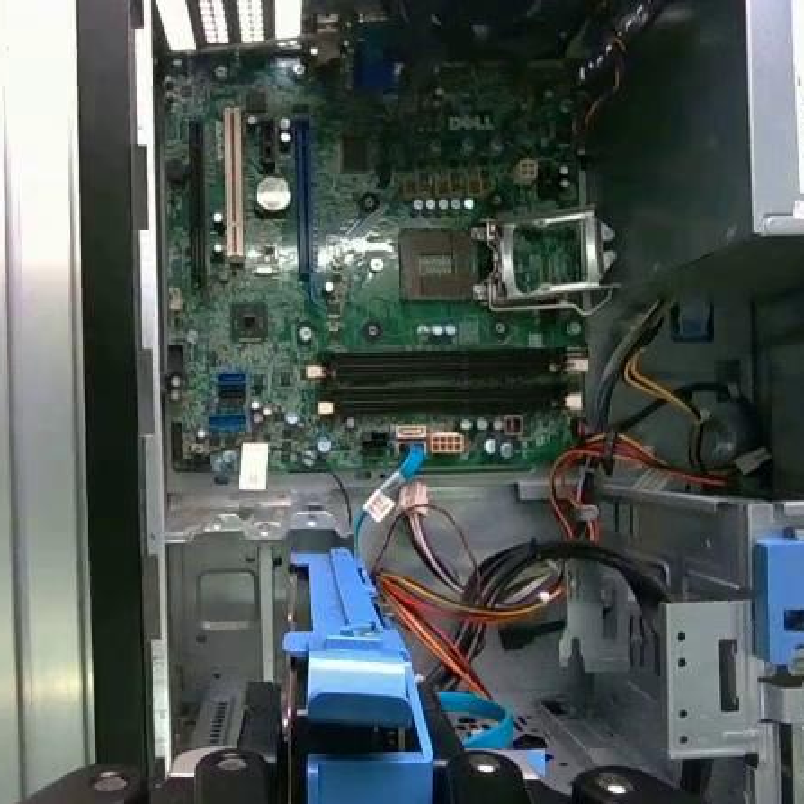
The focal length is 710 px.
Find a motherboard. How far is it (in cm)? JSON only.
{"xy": [339, 340], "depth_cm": 41.6}
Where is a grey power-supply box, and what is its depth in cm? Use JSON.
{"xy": [731, 142], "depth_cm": 28.7}
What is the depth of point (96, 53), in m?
0.258
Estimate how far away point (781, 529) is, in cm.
27.3
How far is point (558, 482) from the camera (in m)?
0.415
